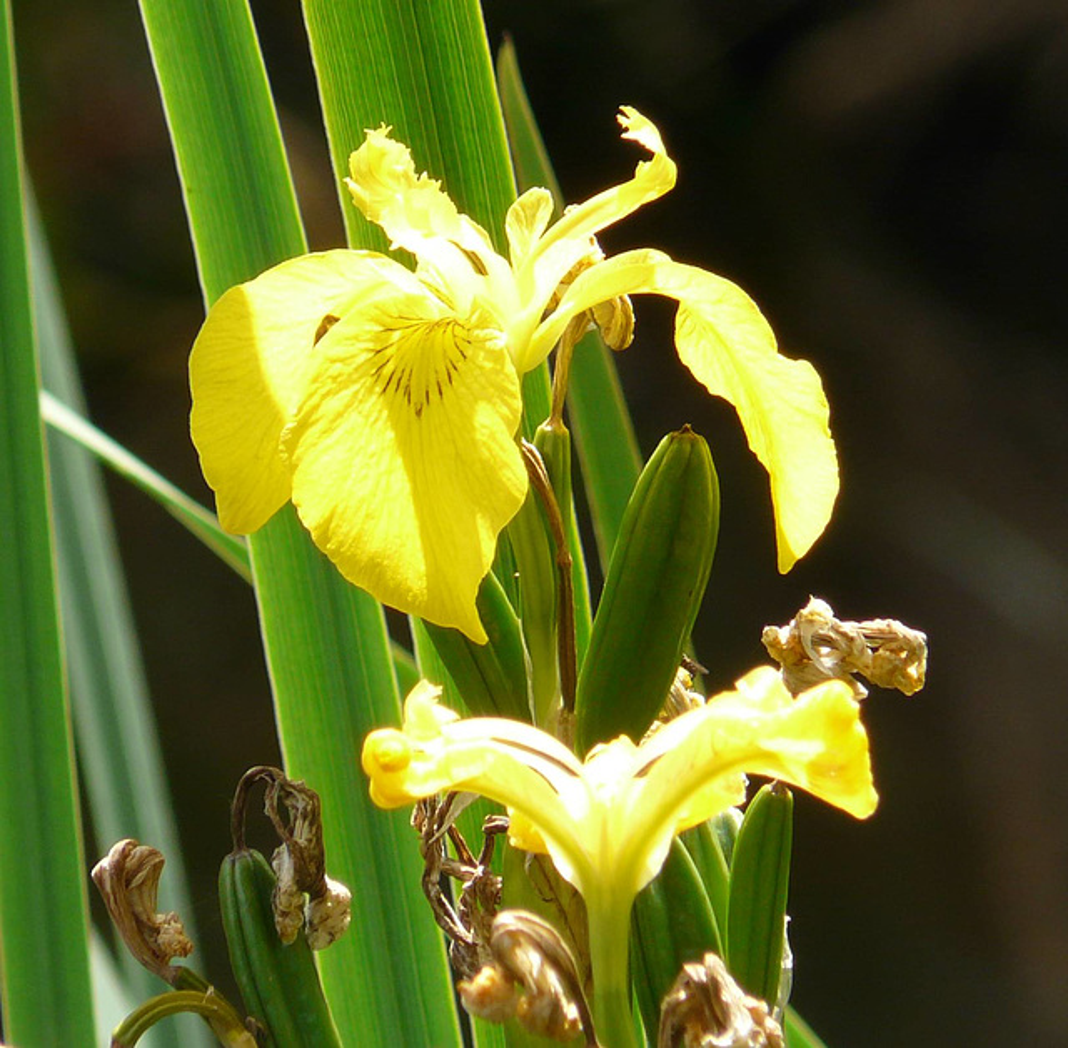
**Question:** Determine whether the yellow petal with veins located at (411,454) is narrower than 66 millimetres. Return a boolean.
**Answer:** True

